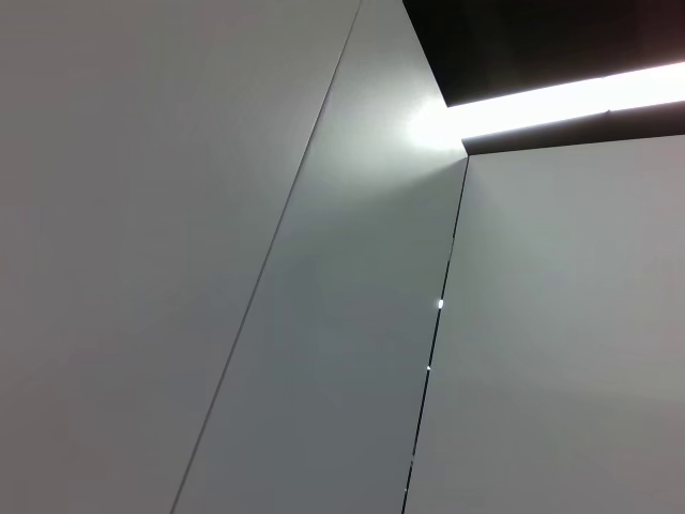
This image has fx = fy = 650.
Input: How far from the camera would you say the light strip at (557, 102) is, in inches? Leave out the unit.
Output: 81.4
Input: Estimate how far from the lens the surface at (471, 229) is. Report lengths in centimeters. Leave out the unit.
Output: 107.6
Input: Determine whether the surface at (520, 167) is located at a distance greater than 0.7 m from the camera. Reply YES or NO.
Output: YES.
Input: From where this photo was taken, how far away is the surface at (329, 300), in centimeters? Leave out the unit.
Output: 70.3
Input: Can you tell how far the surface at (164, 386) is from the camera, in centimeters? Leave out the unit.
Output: 48.2
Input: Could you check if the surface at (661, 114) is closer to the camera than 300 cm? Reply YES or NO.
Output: YES.
